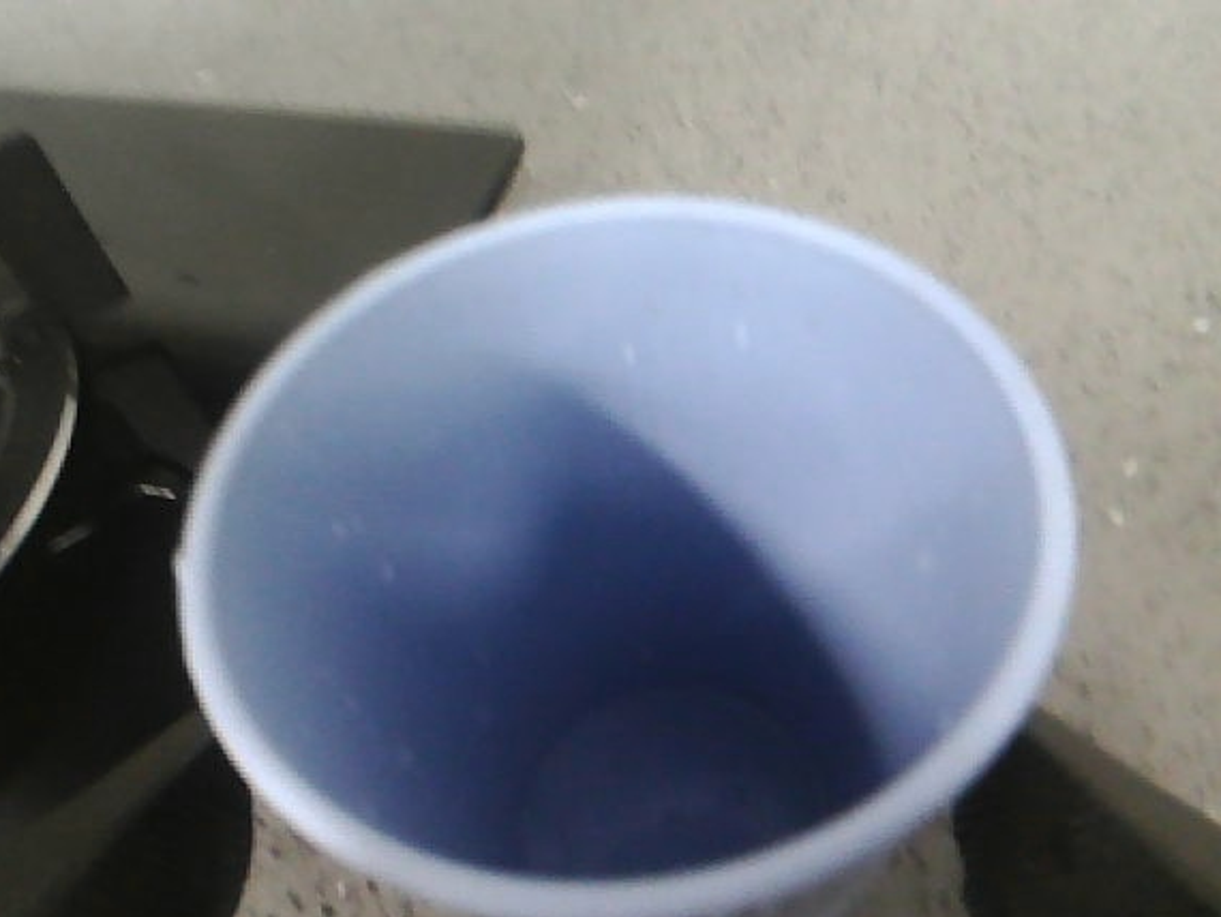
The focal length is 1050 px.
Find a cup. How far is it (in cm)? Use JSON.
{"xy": [628, 555], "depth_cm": 16.4}
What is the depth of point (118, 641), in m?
0.216
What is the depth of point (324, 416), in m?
0.116
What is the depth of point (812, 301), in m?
0.121
